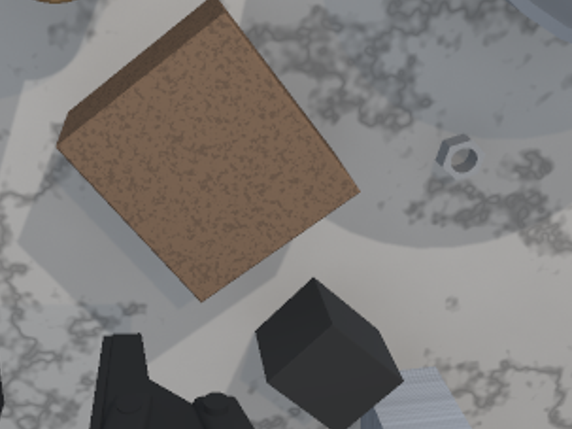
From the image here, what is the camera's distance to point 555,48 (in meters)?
0.240

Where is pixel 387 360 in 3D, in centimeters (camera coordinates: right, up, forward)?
(3.5, -5.0, 25.5)

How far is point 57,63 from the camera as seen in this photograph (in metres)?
0.213

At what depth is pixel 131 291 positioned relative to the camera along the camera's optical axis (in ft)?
0.830

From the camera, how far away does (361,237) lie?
25.9 centimetres

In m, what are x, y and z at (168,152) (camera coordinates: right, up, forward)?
(-0.033, 0.018, 0.196)

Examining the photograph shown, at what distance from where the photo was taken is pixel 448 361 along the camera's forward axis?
0.953 feet

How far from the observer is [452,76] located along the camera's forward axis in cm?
23.8

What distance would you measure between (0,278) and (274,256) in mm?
98

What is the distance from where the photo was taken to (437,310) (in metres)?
0.279

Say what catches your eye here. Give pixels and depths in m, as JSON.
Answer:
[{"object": "nut", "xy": [465, 167], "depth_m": 0.250}, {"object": "box", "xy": [204, 152], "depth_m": 0.198}, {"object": "block", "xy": [325, 358], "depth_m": 0.241}]

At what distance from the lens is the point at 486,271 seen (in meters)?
0.274
